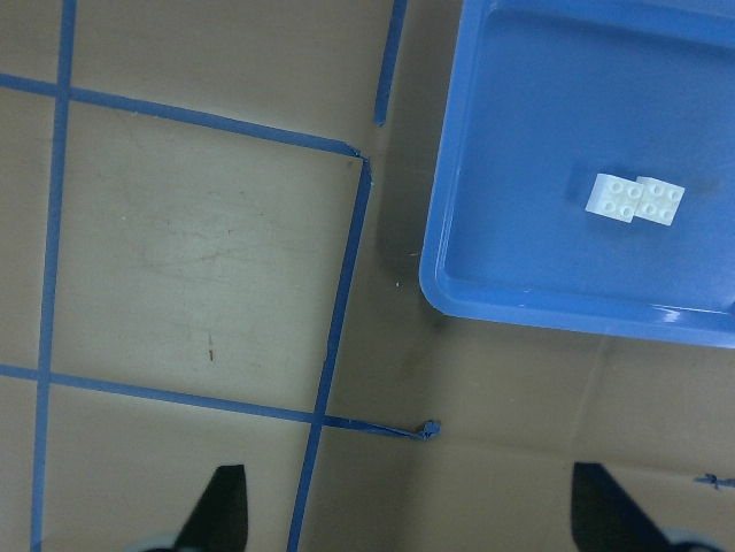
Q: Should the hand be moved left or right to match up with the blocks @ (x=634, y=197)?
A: Right.
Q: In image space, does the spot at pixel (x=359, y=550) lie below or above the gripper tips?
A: Below.
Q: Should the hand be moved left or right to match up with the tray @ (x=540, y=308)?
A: Right.
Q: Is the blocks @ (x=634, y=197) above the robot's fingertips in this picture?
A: Yes.
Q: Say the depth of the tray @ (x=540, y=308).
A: About 442mm.
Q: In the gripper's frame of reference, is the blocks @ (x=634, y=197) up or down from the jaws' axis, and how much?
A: Up 94mm.
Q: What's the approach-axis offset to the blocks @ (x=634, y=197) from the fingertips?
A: About 278mm.
